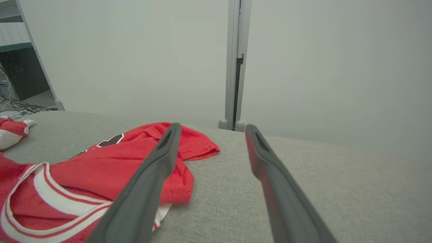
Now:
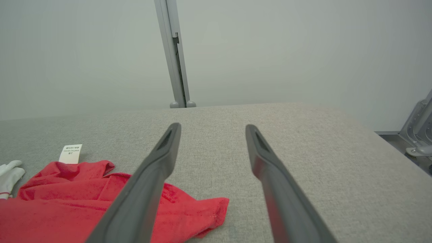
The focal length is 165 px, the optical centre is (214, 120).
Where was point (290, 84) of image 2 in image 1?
[356, 123]
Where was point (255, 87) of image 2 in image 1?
[314, 120]
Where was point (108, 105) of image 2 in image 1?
[161, 111]
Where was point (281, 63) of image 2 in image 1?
[351, 99]
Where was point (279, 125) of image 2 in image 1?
[363, 180]
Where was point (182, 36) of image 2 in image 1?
[247, 58]
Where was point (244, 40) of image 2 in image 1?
[313, 69]
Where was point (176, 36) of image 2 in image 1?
[241, 57]
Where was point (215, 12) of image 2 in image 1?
[287, 39]
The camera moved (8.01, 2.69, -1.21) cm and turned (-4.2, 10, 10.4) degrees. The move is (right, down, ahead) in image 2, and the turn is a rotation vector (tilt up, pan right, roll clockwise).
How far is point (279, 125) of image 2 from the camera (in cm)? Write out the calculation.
In image 1: (363, 180)
Lens distortion: too large to triangulate
Depth by eye: about 31.0 cm
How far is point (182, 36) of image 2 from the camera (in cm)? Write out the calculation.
In image 1: (247, 58)
Lens distortion: small
Without the rotation = (247, 58) rotated by (4.2, -10, -10.4) degrees = (206, 42)
Shift in x = 206 - 182 = 24 px
Pixels from centre = 206 - 214 = -8 px
Depth = (focal length * move right - pixels from centre * move ahead) / shift = (165 * 8.01 - (-8) * (-1.21)) / 24 = (1321.65 - 9.68) / 24 = 1311.97 / 24 = 54.7 cm
